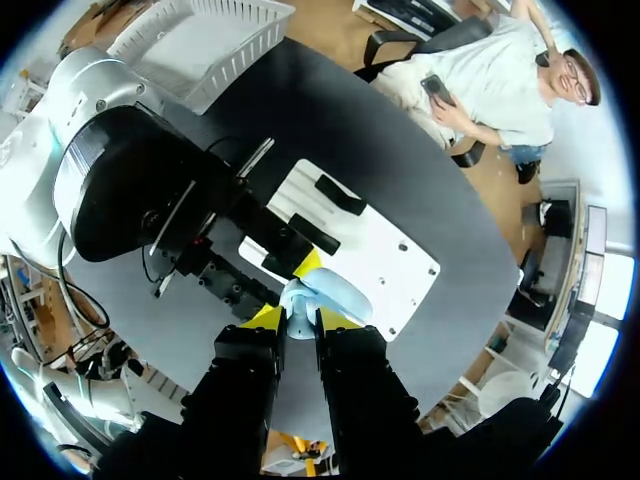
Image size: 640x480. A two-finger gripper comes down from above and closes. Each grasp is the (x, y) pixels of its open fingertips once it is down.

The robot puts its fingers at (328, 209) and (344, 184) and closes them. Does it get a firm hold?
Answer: Yes

